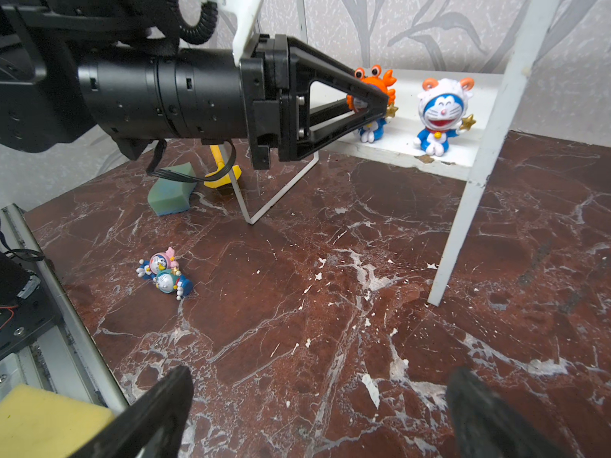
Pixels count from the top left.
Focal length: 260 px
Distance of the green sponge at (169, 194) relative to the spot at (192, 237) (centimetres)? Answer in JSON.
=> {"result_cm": 9.8}
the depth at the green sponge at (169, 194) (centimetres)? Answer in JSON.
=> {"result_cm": 45.9}
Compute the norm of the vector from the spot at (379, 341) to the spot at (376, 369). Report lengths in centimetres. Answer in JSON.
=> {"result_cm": 2.7}
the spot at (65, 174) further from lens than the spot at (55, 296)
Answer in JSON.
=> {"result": true}
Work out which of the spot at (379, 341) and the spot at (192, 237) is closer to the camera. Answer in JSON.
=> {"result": "spot at (379, 341)"}
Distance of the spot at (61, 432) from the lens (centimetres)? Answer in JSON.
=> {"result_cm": 22.9}
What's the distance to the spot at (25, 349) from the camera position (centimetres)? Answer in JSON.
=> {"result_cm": 32.3}
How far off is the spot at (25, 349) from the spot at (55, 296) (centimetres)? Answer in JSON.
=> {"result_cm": 6.9}
